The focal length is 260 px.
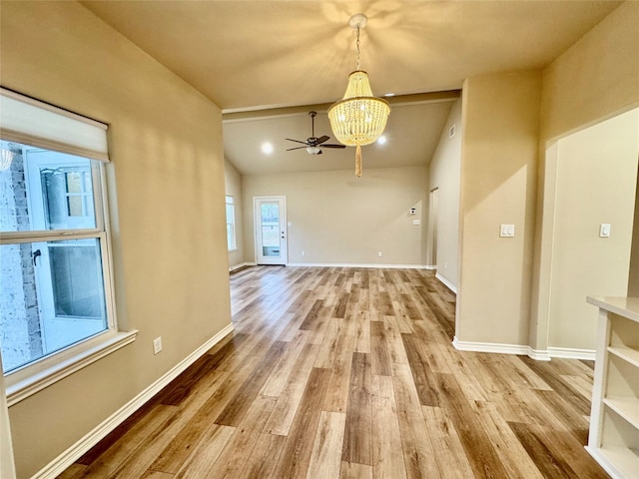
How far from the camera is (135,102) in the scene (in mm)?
1871

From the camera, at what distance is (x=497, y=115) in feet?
7.95

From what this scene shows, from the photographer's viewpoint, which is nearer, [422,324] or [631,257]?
[631,257]

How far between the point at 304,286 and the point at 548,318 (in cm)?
370

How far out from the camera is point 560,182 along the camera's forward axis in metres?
2.34

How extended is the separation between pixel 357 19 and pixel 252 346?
289 cm

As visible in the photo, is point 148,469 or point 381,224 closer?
point 148,469

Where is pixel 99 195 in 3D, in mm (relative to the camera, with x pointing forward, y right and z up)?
(1709, -1433, 289)

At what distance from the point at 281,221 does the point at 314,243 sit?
1.16 metres

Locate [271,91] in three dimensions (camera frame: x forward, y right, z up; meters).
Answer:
(2.59, -0.48, 1.46)

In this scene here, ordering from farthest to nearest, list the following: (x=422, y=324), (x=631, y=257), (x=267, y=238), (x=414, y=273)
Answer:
(x=267, y=238)
(x=414, y=273)
(x=422, y=324)
(x=631, y=257)

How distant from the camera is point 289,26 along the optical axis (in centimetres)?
172

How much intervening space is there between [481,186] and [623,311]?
1483 millimetres

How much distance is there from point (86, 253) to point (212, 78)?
1749 millimetres

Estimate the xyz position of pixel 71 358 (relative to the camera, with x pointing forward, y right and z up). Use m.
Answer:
(1.47, -1.39, -0.67)

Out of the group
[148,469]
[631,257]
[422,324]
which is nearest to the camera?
[148,469]

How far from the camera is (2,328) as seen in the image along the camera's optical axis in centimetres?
129

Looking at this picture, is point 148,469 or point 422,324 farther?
point 422,324

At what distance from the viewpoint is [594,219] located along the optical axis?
2320mm

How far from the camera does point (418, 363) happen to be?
2383 mm

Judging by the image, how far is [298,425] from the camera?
167 centimetres

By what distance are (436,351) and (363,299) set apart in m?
1.77

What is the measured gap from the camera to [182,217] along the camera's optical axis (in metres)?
2.33
